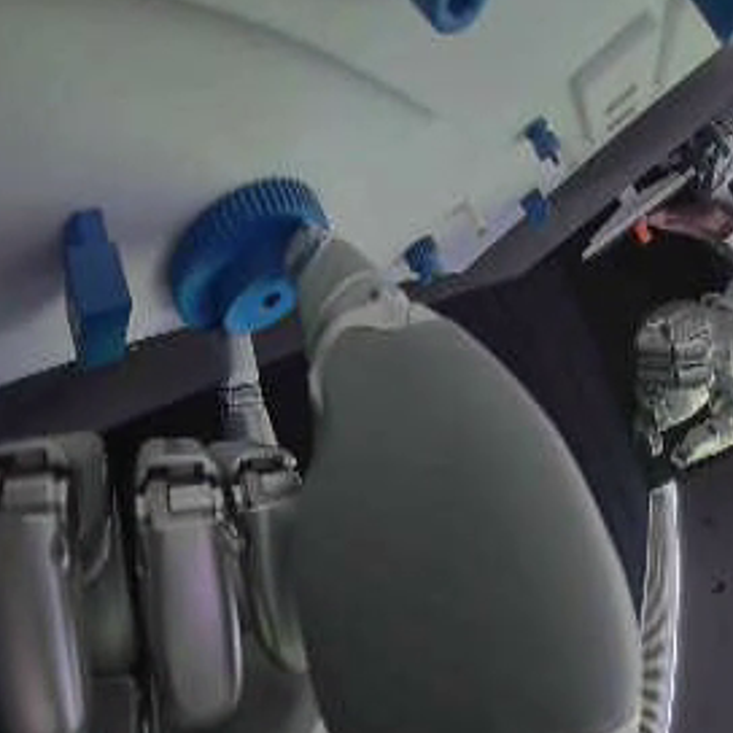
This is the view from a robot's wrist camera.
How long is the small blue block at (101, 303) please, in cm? Approximately 3.2 cm.
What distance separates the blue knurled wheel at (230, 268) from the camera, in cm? 11.1 cm.
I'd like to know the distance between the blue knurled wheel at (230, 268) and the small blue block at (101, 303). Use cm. About 4.8 cm, straight-line.
